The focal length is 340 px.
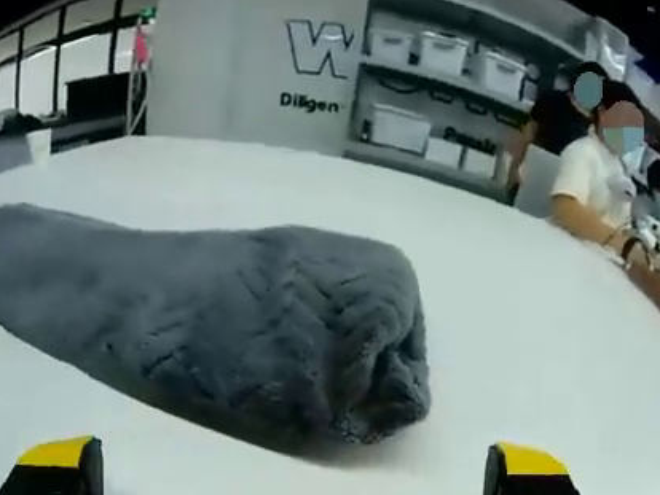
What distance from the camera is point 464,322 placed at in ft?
0.907

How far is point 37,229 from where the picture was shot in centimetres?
26.5

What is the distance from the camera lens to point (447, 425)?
16.6 cm

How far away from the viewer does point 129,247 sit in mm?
221

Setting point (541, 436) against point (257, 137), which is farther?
point (257, 137)

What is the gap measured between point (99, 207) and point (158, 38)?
8.768ft

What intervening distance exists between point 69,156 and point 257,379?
35.64 inches

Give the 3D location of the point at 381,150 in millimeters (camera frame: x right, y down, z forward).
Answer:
(343, -630, 2108)

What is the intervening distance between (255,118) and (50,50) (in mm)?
3369

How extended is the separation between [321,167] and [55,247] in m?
0.635

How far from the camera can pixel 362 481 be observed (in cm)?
12.7

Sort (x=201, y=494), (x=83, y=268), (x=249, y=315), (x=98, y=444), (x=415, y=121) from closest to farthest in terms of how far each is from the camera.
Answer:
(x=98, y=444) → (x=201, y=494) → (x=249, y=315) → (x=83, y=268) → (x=415, y=121)

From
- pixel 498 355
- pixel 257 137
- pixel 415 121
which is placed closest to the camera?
pixel 498 355

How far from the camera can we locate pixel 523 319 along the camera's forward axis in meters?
0.305

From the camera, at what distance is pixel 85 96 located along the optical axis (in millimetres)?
2670

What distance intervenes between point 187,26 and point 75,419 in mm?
2946

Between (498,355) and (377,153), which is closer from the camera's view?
(498,355)

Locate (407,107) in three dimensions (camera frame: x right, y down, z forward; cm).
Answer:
(61.7, -109.1, 241.6)

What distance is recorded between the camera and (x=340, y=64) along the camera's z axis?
2.358m

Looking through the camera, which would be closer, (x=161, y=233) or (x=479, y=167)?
(x=161, y=233)

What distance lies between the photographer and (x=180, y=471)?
111mm

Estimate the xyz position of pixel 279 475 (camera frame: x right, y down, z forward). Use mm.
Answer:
(-19, 100, 123)

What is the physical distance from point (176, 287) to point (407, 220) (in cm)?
40.4
